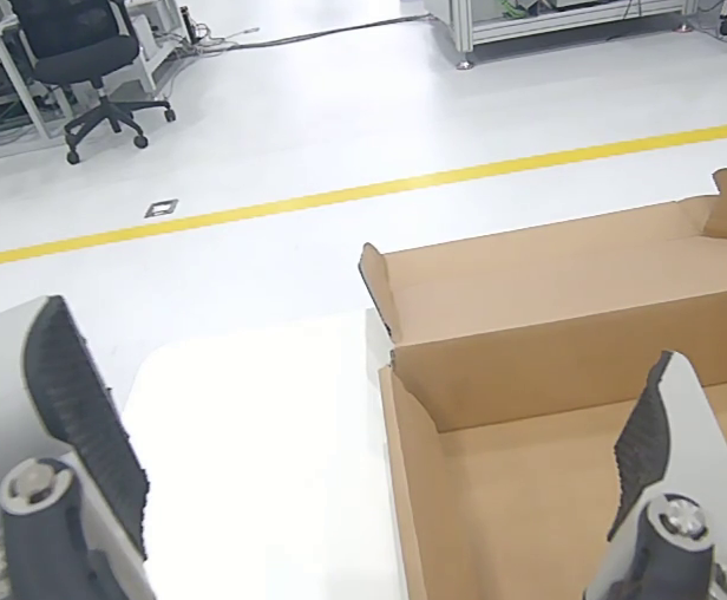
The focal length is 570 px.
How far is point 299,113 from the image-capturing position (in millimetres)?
2806

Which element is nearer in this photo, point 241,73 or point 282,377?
point 282,377

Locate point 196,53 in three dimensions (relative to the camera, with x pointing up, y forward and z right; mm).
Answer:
(1730, 4000, -1175)

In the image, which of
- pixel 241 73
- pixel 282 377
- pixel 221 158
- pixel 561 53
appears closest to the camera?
pixel 282 377

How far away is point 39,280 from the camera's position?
2.00 metres

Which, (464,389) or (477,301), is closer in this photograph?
(464,389)

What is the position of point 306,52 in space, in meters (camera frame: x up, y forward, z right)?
(1.534, 3.551, -0.355)

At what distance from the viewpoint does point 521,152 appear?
2137 mm

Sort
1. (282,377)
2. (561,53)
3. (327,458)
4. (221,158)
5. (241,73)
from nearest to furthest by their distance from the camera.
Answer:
1. (327,458)
2. (282,377)
3. (221,158)
4. (561,53)
5. (241,73)

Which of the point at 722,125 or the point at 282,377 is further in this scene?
the point at 722,125

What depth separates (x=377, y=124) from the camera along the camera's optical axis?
2.54 meters

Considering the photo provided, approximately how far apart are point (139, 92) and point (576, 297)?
342.9 cm

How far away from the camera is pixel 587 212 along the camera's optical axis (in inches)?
69.90

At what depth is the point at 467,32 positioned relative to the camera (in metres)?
2.83

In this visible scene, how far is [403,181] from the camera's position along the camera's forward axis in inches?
82.88

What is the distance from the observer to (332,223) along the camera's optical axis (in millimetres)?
1953

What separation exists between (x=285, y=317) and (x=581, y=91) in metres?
1.73

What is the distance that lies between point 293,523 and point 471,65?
292.1 centimetres

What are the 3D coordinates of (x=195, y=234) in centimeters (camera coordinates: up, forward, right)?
(23.7, 205.2, -60.9)

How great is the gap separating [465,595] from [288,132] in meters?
2.59

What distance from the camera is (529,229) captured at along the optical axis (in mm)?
587

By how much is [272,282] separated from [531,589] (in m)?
1.54

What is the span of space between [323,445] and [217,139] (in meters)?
2.58
